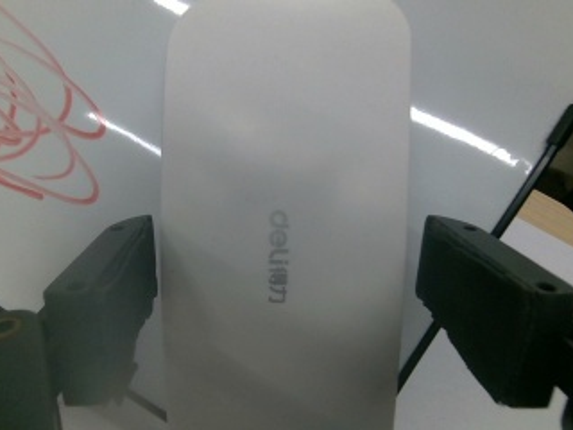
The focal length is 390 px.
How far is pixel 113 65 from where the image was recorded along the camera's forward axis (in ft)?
0.404

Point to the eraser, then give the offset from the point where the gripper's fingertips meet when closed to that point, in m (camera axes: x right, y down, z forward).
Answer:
(285, 223), offset (0.001, -0.005, -0.027)

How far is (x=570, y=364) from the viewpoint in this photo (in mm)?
66

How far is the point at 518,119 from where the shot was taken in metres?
0.118

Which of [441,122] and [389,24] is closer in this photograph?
[389,24]

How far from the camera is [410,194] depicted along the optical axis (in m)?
0.120

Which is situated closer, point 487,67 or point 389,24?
point 389,24

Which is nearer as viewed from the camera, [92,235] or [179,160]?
[179,160]

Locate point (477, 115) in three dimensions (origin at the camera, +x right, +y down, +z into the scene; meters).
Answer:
(0.055, -0.029, 0.118)

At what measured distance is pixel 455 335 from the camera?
8.4 cm

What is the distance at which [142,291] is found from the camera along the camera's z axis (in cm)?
8.1

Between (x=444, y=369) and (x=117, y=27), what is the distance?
22.5 centimetres

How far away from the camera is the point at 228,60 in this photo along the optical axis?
3.45 inches

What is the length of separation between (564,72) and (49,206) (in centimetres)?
16.5

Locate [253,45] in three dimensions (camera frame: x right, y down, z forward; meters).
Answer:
(-0.008, -0.038, 0.088)

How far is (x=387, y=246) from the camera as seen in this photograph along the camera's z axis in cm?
8.7

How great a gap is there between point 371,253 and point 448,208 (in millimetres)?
46
